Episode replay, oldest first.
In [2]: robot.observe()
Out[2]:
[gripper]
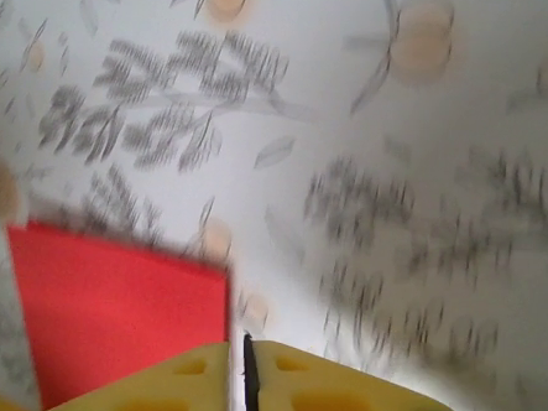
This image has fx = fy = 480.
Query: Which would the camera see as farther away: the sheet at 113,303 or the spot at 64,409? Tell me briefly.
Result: The more distant is the sheet at 113,303.
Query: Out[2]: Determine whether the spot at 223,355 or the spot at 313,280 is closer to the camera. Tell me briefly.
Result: The spot at 223,355, I think.
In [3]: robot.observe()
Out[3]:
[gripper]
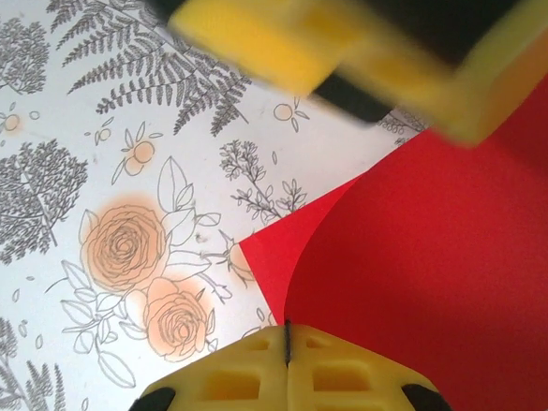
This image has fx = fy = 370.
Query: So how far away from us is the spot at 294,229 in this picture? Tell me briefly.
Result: That's 146 mm.
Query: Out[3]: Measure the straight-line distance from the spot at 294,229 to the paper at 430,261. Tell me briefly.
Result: Approximately 52 mm.
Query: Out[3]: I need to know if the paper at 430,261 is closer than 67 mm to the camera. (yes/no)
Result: No.
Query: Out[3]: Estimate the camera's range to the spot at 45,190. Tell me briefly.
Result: Roughly 177 mm.
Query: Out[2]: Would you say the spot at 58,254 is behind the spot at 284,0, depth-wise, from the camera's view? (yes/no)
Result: Yes.
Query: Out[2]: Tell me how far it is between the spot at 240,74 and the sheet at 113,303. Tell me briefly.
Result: Just about 86 mm.
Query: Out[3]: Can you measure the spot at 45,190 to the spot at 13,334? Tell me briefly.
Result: It's about 66 mm.
